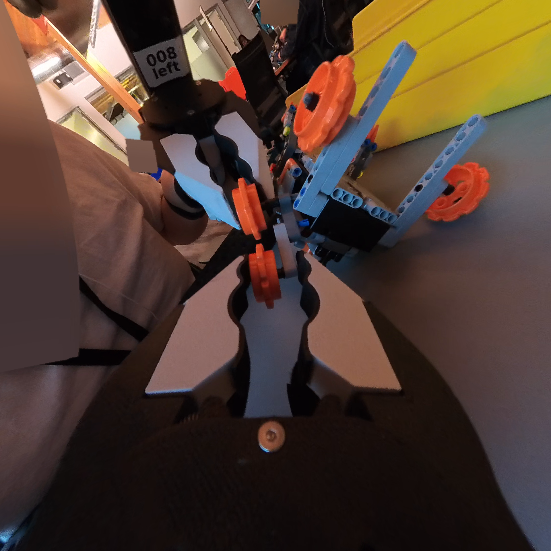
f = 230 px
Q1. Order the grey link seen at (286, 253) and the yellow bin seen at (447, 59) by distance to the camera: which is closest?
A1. the grey link

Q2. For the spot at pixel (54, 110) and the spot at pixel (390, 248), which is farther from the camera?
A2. the spot at pixel (54, 110)

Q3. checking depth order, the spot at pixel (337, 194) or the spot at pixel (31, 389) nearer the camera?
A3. the spot at pixel (337, 194)

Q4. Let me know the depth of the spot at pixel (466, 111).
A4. 20.4 cm

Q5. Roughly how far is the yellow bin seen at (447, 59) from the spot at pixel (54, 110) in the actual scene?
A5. 592.6 cm

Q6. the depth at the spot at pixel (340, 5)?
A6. 242.5 cm

